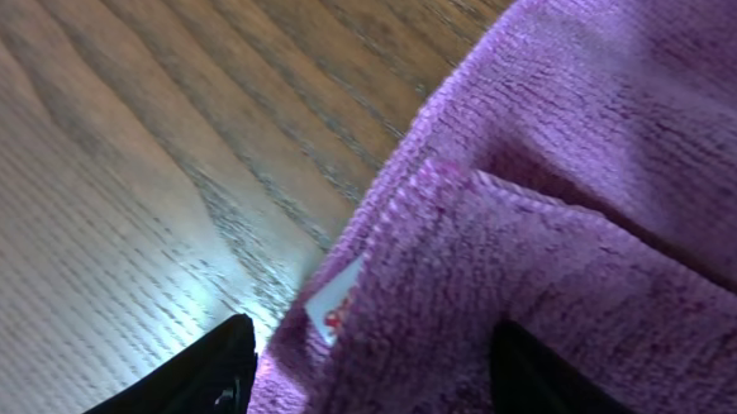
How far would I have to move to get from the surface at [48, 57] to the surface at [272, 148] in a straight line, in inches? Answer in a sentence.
The distance of the surface at [48, 57] from the surface at [272, 148] is about 3.0 inches.
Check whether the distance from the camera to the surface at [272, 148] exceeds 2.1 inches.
yes
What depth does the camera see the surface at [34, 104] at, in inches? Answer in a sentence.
From where the picture was taken, the surface at [34, 104] is about 4.9 inches away.
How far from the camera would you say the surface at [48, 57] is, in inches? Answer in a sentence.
The distance from the camera to the surface at [48, 57] is 4.8 inches.
